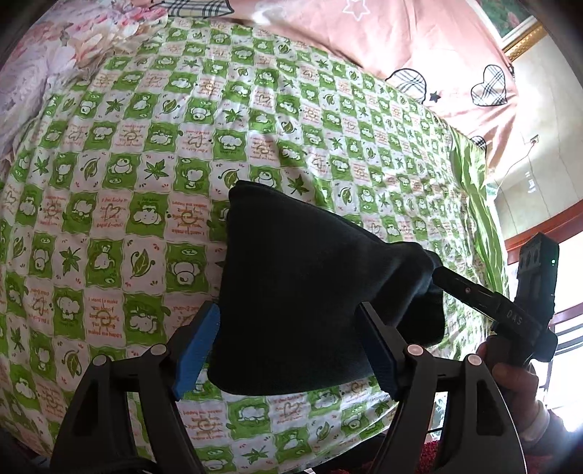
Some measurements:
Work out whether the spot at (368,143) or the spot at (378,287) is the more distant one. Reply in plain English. It's the spot at (368,143).
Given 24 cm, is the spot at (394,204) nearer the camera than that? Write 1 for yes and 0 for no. 0
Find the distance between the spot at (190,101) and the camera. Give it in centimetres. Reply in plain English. It's about 21.6 cm away.
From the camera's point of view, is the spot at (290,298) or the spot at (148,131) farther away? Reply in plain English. The spot at (148,131) sits farther back.
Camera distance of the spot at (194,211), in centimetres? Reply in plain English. Somewhere near 19.6 cm.
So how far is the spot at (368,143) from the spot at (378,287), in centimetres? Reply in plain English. approx 28.6 cm
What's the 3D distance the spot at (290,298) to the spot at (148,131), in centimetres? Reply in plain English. Around 22.8 cm.
